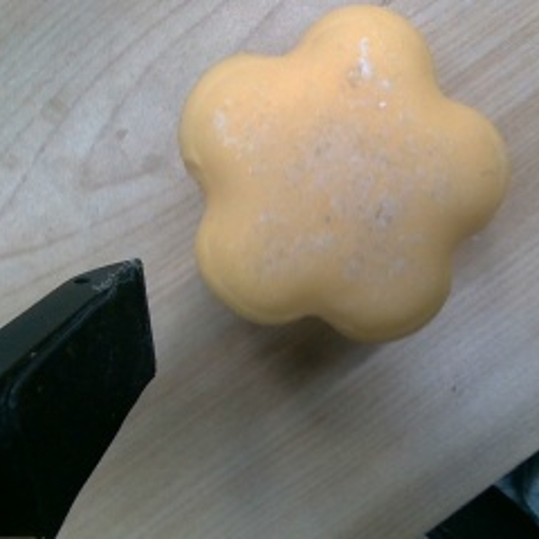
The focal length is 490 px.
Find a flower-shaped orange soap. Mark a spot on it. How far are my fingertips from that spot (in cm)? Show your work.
Where the fingertips would meet: at (383, 302), depth ≈ 11.4 cm
Flower-shaped orange soap: at (342, 169), depth ≈ 8.5 cm
Forward = object depth - fingertip depth = 8.5 - 11.4 = -2.9 cm
Right of the fingertips ≈ -0.9 cm
Down from the fingertips ≈ -2.5 cm
Straight-line distance = √(forward² + right² + down²) = √((-2.9)² + (-0.9)² + (-2.5)²) = 3.9 cm
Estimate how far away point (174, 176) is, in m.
0.116
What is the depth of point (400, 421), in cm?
13.1
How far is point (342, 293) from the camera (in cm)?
8.9
